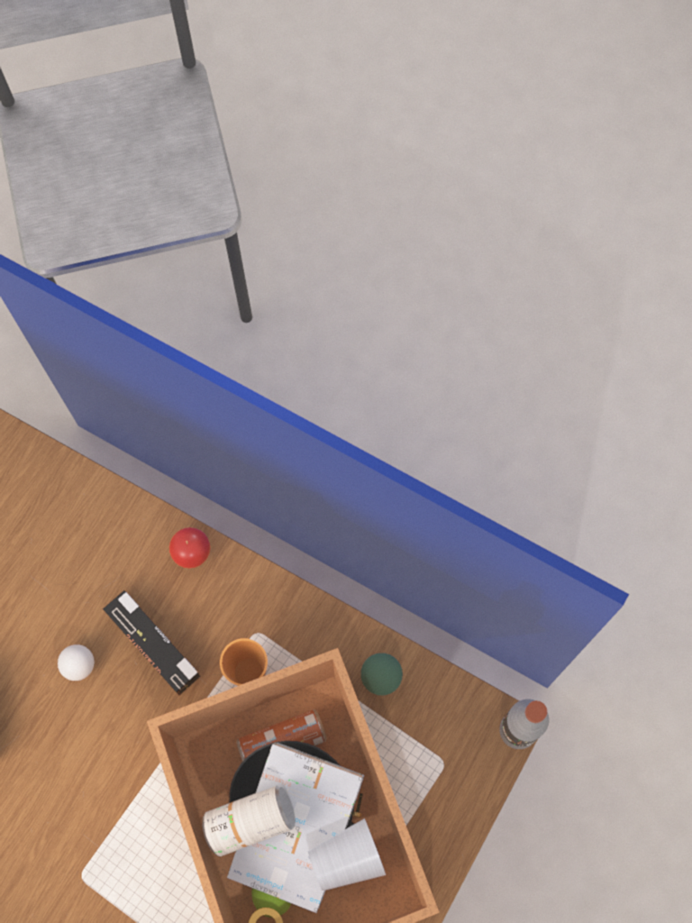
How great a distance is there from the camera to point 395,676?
2.097 metres

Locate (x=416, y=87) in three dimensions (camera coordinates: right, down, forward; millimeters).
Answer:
(173, -914, 3282)

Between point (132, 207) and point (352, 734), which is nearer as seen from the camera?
point (352, 734)

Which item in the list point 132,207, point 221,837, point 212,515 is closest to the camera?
point 221,837

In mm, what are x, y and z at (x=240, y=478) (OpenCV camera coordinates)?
(-207, 33, 2622)

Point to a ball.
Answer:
(381, 673)

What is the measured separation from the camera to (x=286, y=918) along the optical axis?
6.690ft

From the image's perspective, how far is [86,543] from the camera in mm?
2228

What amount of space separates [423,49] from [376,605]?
1.401 metres

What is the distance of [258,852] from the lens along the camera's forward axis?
1.974 m

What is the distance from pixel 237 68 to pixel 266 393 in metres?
0.861

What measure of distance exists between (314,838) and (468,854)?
0.264 metres

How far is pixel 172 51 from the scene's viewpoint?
332.0cm

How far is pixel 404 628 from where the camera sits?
2873 millimetres

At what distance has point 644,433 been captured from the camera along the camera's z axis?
300.3 centimetres

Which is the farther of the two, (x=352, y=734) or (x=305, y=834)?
(x=352, y=734)

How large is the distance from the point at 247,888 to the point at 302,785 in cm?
21.3

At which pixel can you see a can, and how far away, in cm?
(249, 820), 191.5 cm

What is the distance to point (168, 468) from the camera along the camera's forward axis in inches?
114.17
